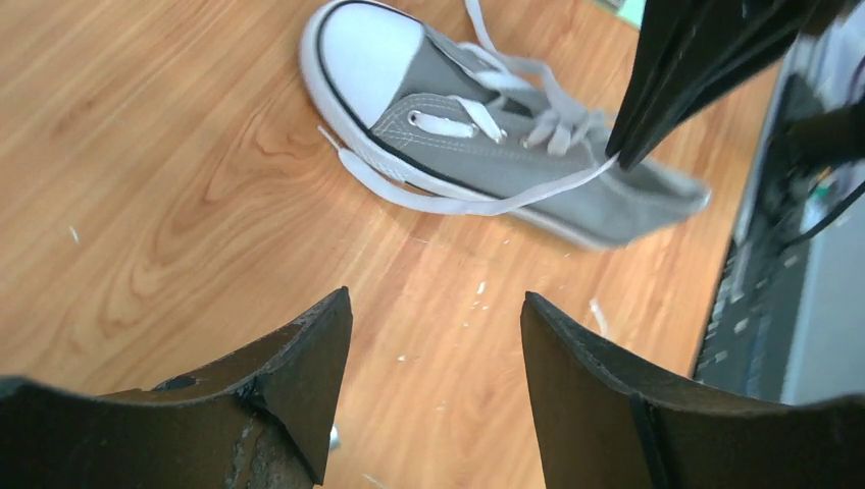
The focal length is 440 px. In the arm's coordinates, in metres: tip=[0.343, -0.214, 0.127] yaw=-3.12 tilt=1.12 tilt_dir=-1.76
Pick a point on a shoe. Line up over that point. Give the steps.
Shoe: pixel (446, 124)
Where the gripper would land: (354, 311)
Offset right in the image ≈ 0.035 m
Offset up in the image ≈ 0.101 m
Image right, in the arm's axes = (cos(yaw), sin(yaw)) = (cos(-3.12), sin(-3.12)) = (-1.000, -0.022)
Image up, in the arm's axes = (-sin(yaw), cos(yaw)) = (0.022, -1.000)
Move = offset right · image right + offset up · image up = 0.035 · (-1.000, -0.022) + 0.101 · (0.022, -1.000) = (-0.033, -0.102) m
New position = tip + move = (0.343, -0.214) + (-0.033, -0.102) = (0.310, -0.316) m
Length of the move = √((-0.033)² + (-0.102)²) = 0.107 m
Lined up before the move (within 0.02 m)? 0.107 ≥ 0.02, so no
